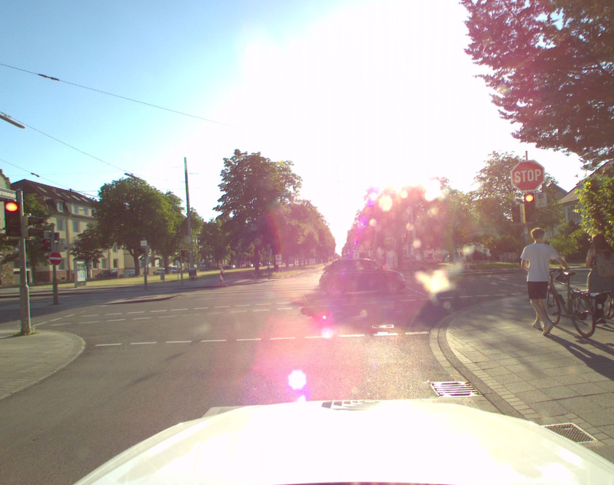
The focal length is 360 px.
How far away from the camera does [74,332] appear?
31.2ft

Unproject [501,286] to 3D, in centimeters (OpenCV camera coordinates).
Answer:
(847, 187, 1487)

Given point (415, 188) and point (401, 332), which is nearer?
point (401, 332)

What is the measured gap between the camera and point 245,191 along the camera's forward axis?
3793 centimetres

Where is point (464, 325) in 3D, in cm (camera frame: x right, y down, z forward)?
(341, 175, 738)

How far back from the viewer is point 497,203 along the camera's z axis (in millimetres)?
33813

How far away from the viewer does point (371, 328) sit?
25.7 ft

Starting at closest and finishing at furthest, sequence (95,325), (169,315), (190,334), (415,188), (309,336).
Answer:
(309,336) → (190,334) → (95,325) → (169,315) → (415,188)

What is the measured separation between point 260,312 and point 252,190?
2857cm

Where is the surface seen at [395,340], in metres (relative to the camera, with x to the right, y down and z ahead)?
(1.66, 1.81, 6.54)

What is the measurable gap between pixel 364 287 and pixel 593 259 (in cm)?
873

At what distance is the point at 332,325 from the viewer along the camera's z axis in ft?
27.7

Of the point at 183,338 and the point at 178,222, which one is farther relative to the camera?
the point at 178,222

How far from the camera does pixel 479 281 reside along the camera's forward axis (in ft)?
55.9

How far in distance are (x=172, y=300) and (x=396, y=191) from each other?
27.3 m

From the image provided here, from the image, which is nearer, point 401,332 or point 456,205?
point 401,332

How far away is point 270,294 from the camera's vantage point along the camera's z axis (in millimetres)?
16516

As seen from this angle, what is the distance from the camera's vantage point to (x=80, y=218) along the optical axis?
71.3 metres

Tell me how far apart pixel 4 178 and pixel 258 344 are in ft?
215

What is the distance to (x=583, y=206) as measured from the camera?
339 inches

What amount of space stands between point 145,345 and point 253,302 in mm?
6654

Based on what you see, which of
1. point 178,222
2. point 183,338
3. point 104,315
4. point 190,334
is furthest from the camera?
point 178,222

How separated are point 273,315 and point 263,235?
32.2m
